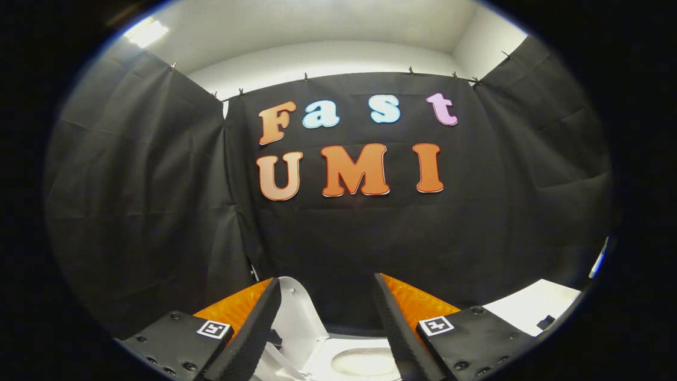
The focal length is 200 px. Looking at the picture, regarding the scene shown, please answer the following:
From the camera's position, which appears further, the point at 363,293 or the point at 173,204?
the point at 363,293

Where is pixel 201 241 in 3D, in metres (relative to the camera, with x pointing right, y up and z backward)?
(-0.842, -0.346, -0.961)

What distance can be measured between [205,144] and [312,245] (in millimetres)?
1060

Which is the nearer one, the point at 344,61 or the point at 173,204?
the point at 173,204

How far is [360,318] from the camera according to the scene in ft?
3.431

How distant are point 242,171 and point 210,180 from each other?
0.777ft

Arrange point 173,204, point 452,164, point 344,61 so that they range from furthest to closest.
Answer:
point 344,61 > point 452,164 > point 173,204

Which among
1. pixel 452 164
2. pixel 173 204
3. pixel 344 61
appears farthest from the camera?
pixel 344 61

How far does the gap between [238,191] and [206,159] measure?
1.145 ft

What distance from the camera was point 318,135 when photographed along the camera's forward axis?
1162 mm

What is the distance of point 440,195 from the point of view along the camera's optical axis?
101.7 centimetres

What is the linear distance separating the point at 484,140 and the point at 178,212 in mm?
1923

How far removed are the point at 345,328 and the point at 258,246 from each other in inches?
36.33

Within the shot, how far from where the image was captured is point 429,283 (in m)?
0.980

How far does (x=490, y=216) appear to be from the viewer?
93.5 centimetres

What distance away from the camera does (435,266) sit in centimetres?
98.5

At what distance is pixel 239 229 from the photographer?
3.941ft

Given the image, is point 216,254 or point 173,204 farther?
point 216,254

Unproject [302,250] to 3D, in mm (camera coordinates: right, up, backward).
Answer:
(-217, -420, -1151)

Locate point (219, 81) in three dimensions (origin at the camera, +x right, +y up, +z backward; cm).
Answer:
(-115.2, 127.7, -140.6)

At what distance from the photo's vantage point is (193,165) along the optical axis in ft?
3.233

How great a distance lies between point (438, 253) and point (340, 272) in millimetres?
599

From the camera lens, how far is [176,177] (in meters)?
0.850
